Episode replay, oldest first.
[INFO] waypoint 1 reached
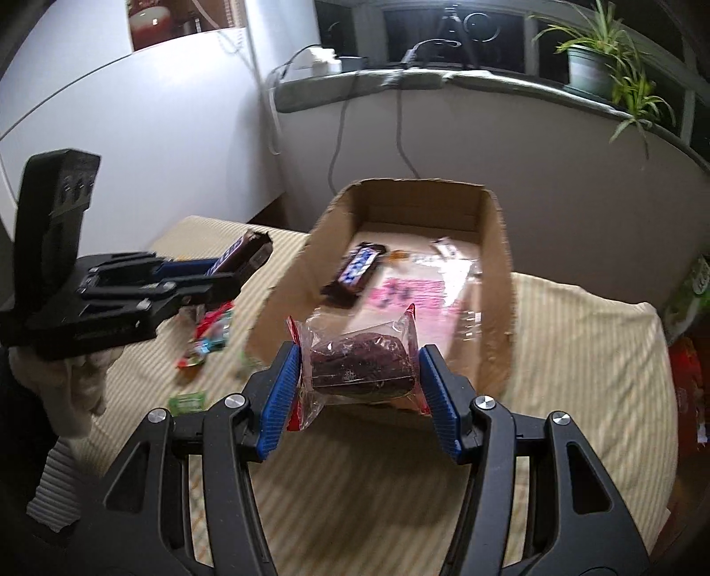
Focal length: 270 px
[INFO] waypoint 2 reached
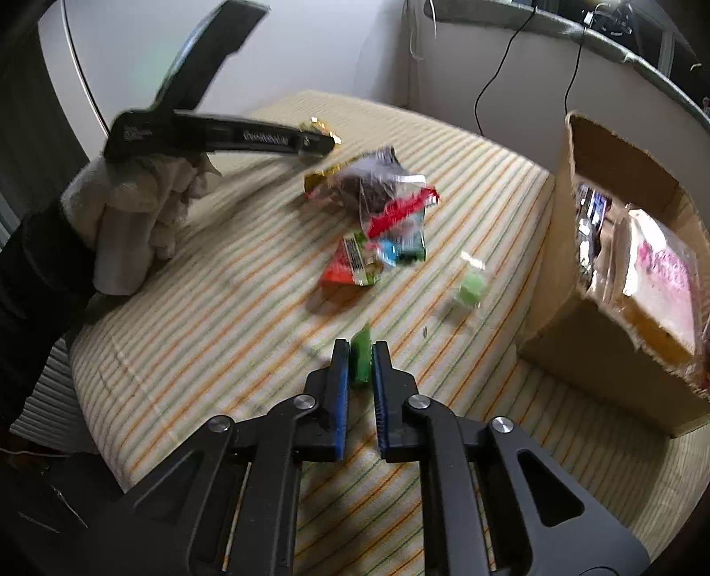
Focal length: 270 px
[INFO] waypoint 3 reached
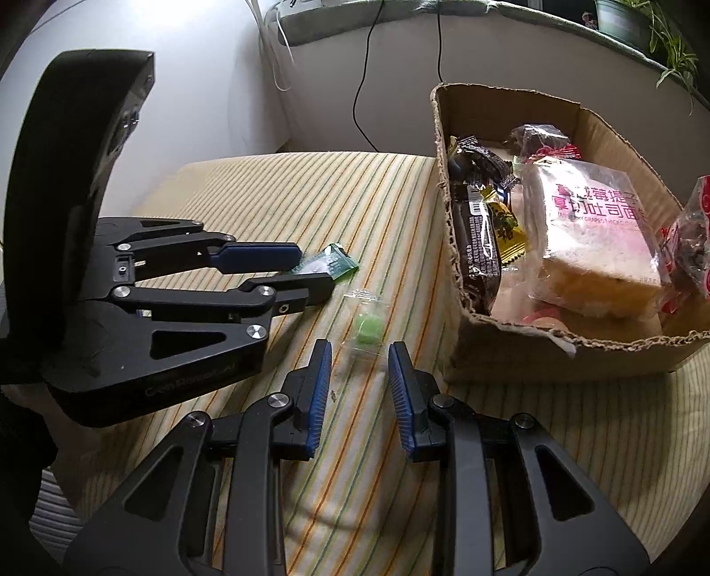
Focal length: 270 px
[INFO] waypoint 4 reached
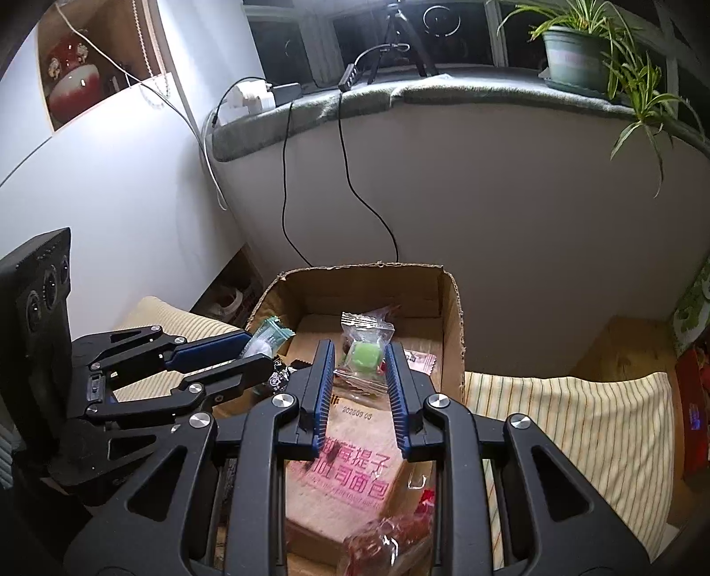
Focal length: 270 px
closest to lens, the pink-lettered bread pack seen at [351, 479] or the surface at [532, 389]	the pink-lettered bread pack seen at [351, 479]
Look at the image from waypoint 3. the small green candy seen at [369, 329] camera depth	130 mm
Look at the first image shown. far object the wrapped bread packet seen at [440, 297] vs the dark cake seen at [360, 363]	the wrapped bread packet
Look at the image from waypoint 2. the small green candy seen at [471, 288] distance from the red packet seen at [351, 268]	64 mm
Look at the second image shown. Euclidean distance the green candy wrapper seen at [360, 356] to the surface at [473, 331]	66 mm
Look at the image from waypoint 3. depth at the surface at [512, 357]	77 mm
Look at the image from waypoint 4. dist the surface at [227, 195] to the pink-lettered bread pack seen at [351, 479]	651 mm
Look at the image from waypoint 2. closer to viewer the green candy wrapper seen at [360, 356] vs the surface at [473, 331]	the green candy wrapper seen at [360, 356]
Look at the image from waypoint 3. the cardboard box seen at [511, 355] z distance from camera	76 mm
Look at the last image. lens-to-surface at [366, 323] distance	227 mm
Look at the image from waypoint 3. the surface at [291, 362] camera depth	135 mm
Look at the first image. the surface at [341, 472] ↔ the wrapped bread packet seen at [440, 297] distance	150 mm
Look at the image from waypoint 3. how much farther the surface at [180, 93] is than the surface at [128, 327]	246 mm
